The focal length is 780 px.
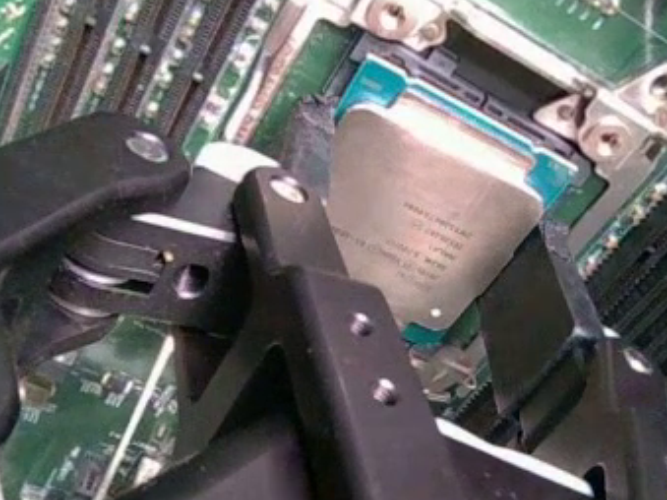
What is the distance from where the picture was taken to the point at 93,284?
0.10 meters

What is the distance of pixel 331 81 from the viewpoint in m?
0.14

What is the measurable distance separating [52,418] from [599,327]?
14.2 cm

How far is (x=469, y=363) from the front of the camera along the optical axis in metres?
0.18

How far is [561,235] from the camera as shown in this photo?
0.476 ft

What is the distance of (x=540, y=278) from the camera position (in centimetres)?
13.6

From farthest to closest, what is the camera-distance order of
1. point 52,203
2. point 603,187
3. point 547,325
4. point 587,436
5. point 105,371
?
point 105,371 → point 603,187 → point 547,325 → point 587,436 → point 52,203

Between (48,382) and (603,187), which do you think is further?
(48,382)

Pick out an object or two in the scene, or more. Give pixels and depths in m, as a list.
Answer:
- cpu [437,241]: 0.150 m

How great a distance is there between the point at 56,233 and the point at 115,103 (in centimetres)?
6.6

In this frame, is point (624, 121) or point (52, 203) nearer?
point (52, 203)

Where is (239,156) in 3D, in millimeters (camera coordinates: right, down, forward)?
(-15, -15, 122)

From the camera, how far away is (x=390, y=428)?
72mm

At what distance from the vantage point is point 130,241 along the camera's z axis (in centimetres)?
9.9

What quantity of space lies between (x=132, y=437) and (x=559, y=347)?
0.12 m

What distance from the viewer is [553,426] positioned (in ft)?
0.38

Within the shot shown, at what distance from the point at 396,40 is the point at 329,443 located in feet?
0.27

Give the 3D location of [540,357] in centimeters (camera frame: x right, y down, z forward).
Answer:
(3.3, 1.7, 12.5)
